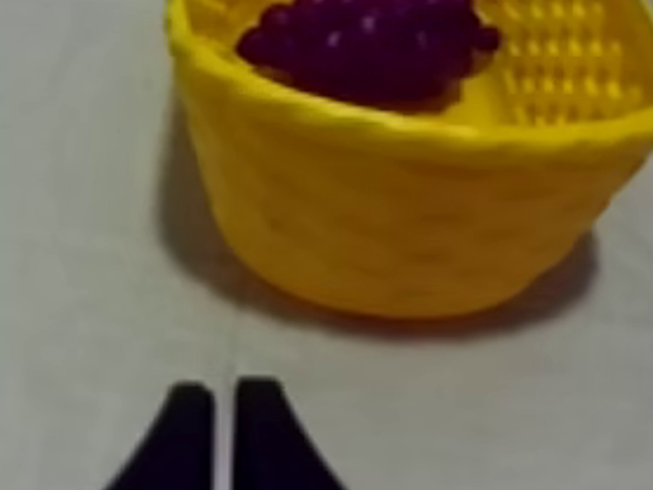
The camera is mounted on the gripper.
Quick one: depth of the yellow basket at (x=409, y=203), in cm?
27.3 centimetres
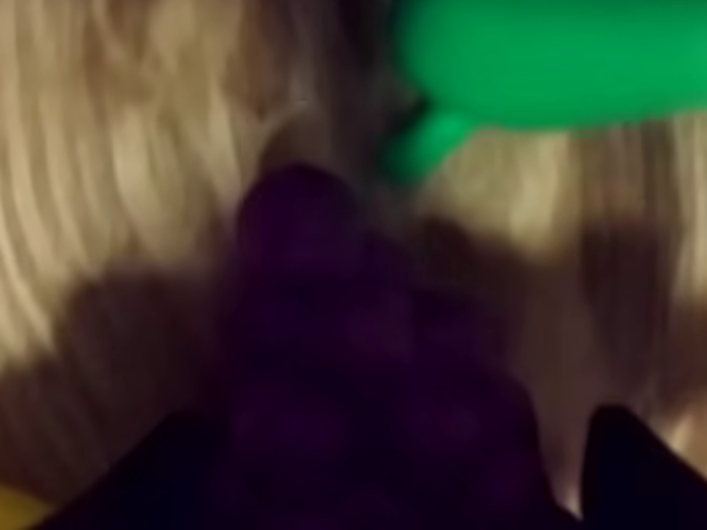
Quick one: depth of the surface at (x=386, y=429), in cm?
10.8 centimetres
